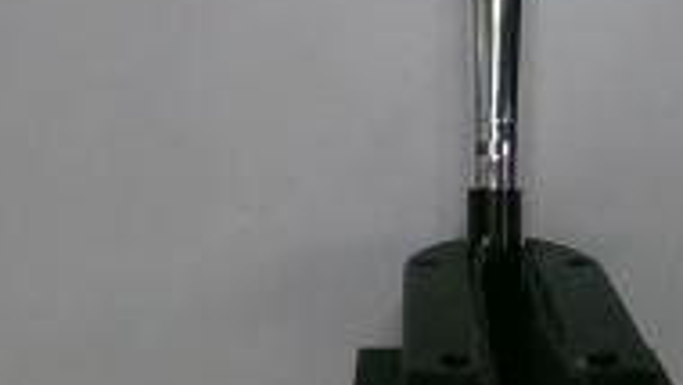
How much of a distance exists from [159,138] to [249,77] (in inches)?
0.60

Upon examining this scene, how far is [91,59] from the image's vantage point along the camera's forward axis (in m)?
0.11

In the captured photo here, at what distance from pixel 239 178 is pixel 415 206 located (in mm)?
25

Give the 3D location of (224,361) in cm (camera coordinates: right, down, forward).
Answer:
(-1.6, 2.4, 10.9)

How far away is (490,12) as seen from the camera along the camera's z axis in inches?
4.19

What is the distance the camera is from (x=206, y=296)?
4.33 inches

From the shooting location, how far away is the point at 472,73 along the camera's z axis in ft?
0.36

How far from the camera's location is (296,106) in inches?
4.35

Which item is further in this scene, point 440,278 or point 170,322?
point 170,322

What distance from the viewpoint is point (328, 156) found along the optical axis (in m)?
0.11

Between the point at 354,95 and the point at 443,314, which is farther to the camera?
the point at 354,95

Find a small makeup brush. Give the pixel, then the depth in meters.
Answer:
[490, 48], 0.107 meters

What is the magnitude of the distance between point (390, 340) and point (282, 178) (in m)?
0.03

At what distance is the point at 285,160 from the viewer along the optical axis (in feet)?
0.36

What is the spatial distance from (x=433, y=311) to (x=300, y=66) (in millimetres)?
45

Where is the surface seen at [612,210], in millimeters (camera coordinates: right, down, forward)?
(38, 2, 105)

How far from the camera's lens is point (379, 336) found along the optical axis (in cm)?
10.8
